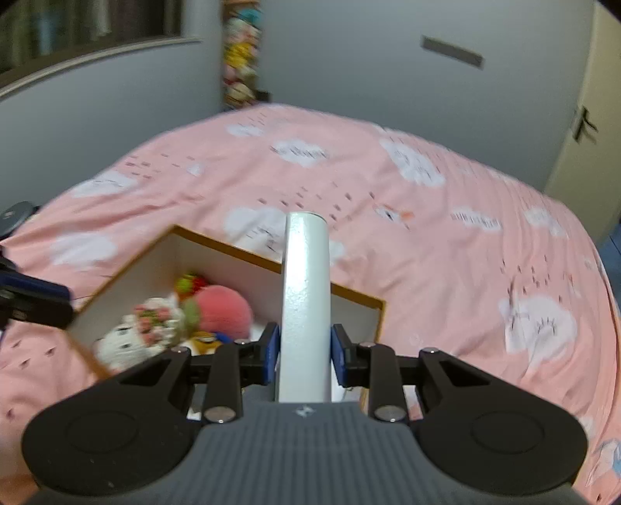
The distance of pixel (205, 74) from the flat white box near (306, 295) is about 222.6 centimetres.
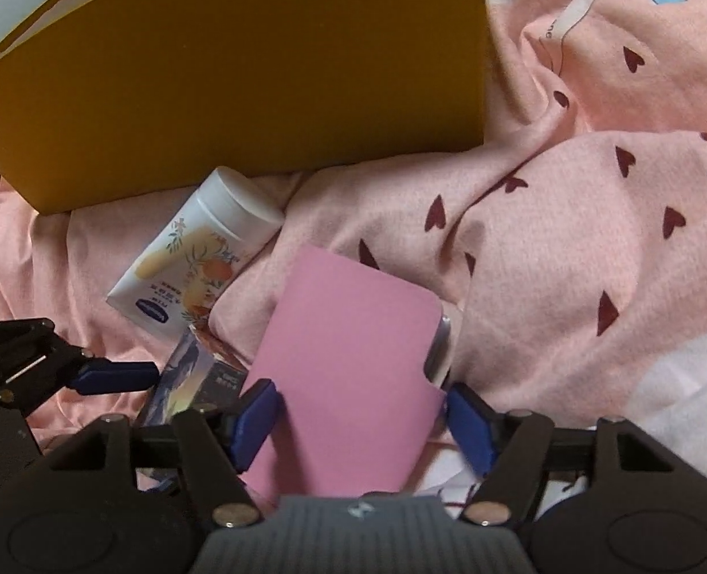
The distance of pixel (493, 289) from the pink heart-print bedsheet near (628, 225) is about 5.2 centimetres.
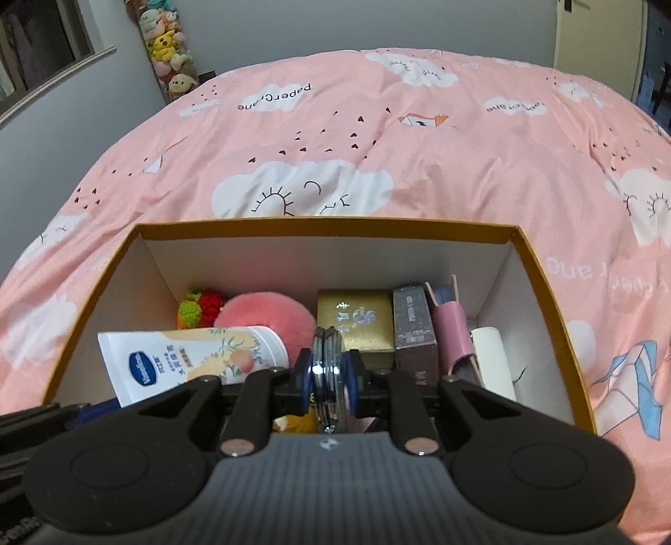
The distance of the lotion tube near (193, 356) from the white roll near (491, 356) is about 18.5 centimetres.
